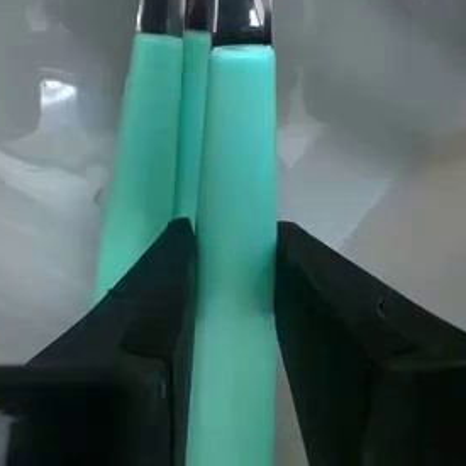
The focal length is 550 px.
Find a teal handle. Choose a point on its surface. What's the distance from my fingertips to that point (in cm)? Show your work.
Where the fingertips would meet: at (244, 250), depth ≈ 10.9 cm
Teal handle: at (144, 166), depth ≈ 11.6 cm
Ahead = object depth − fingertip depth = 11.6 − 10.9 = 0.7 cm
Right of the fingertips ≈ -2.0 cm
Down from the fingertips ≈ -1.6 cm
Distance = √(ahead² + right² + down²) = √(0.7² + (-2.0)² + (-1.6)²) = 2.7 cm
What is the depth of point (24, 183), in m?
0.140
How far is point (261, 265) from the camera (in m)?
0.097
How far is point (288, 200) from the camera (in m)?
0.145
